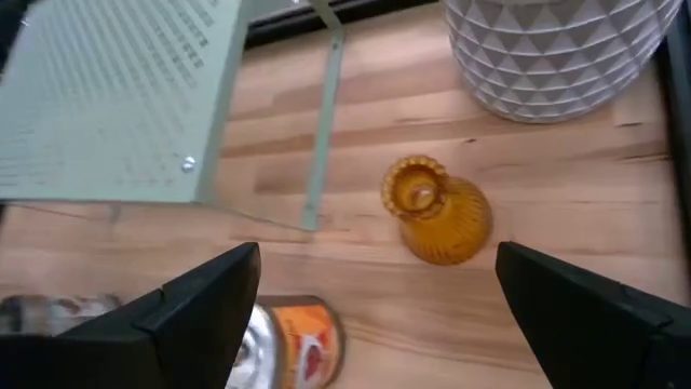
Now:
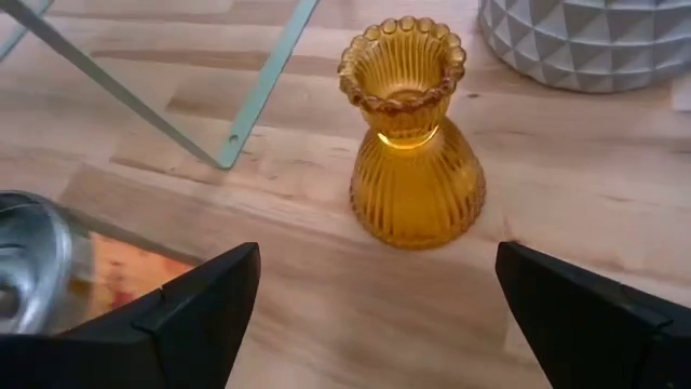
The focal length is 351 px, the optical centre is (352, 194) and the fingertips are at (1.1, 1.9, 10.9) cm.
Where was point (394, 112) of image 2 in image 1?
[418, 212]
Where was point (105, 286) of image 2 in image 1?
[291, 335]
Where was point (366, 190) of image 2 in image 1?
[412, 237]
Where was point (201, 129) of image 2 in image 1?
[283, 204]
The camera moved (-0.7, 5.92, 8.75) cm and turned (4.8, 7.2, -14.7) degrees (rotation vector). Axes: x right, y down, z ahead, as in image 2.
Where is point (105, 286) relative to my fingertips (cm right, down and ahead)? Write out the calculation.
Match in image 1: (291, 335)
Lens distortion: small
With the camera's turn undone = (291, 335) rotated by (-4.8, -7.2, 14.7) degrees = (201, 348)
Disparity in x = 201 − 105 = 96 px
Pixels from centre = 201 − 352 = -151 px
Depth = (focal length × move right − pixels from centre × move ahead) ÷ disparity = (351 × (-0.7) − (-151) × 8.75) ÷ 96 = (-245.7 − (-1321.25)) ÷ 96 = 1075.55 ÷ 96 = 11.2 cm
Right of the camera = (x − centre x) × depth ÷ focal length = (105 − 352) × 11.2 ÷ 351 = -7.9 cm
Down from the camera = (y − centre y) × depth ÷ focal length = (286 − 194) × 11.2 ÷ 351 = 2.9 cm
Offset = (right, down, depth) − fingertips = (-7.9, 2.9, 11.2) − (1.1, 1.9, 10.9) = (-9.0, 1.0, 0.3) cm
Between the fingers? no
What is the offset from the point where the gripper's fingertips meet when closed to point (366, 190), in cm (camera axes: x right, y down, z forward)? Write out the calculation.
Match in image 1: (412, 237)
Lens distortion: small
With the camera's turn undone = (412, 237) rotated by (-4.8, -7.2, 14.7) degrees = (352, 275)
Disparity in y = 275 − 190 = 85 px
Pixels from centre = 275 − 194 = 81 px
Depth = (focal length × move down − pixels from centre × move ahead) ÷ disparity = (351 × 5.92 − 81 × 8.75) ÷ 85 = (2077.92 − 708.75) ÷ 85 = 1369.17 ÷ 85 = 16.1 cm
Right of the camera = (x − centre x) × depth ÷ focal length = (366 − 352) × 16.1 ÷ 351 = 0.6 cm
Down from the camera = (y − centre y) × depth ÷ focal length = (190 − 194) × 16.1 ÷ 351 = -0.2 cm
Offset = (right, down, depth) − fingertips = (0.6, -0.2, 16.1) − (1.1, 1.9, 10.9) = (-0.5, -2.1, 5.2) cm
Between the fingers? no
